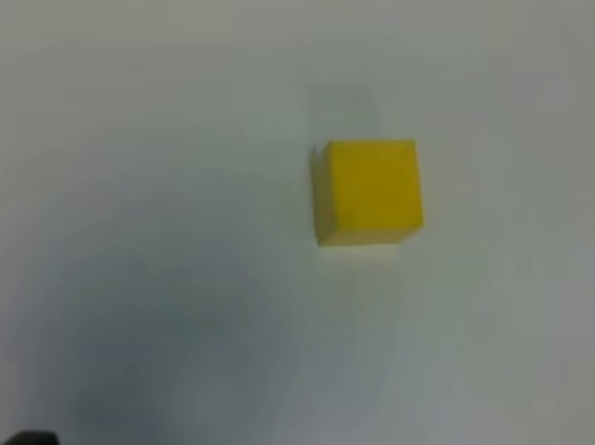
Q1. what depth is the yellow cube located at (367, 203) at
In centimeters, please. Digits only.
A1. 34.4

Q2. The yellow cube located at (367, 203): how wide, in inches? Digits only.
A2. 1.9

